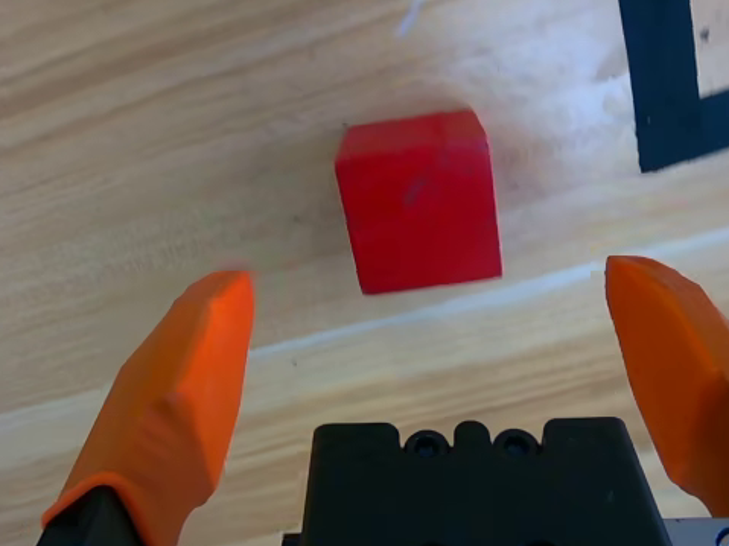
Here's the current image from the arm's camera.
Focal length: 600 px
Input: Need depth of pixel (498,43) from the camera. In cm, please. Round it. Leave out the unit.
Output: 18
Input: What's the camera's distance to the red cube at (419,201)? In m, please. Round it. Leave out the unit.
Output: 0.16
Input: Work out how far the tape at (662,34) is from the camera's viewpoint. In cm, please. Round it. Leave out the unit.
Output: 17
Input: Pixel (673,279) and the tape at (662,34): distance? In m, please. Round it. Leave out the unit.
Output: 0.09
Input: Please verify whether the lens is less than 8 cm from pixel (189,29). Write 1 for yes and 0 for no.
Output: 0
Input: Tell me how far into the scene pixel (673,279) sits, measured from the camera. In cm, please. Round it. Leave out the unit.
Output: 12
